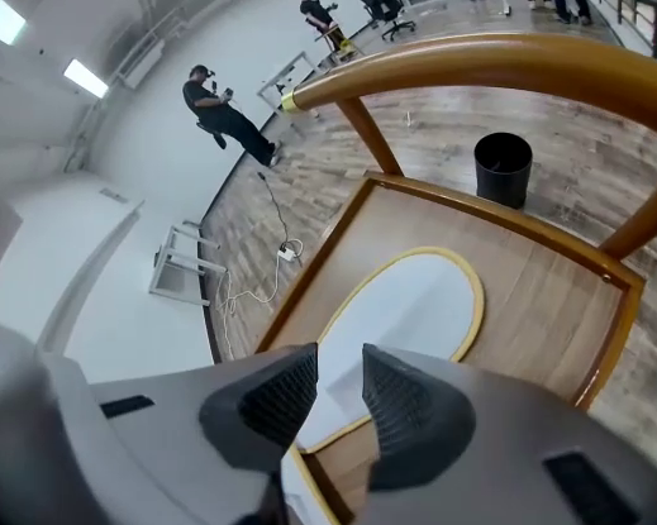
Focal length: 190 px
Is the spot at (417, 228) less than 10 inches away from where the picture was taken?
yep
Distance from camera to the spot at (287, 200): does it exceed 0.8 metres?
yep
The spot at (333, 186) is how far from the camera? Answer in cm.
Around 139.5 centimetres.
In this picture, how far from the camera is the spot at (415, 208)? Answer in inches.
Looks like 7.3 inches.
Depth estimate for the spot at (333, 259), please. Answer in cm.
Somewhere near 23.3 centimetres.
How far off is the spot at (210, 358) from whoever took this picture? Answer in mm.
Looks like 1561 millimetres.
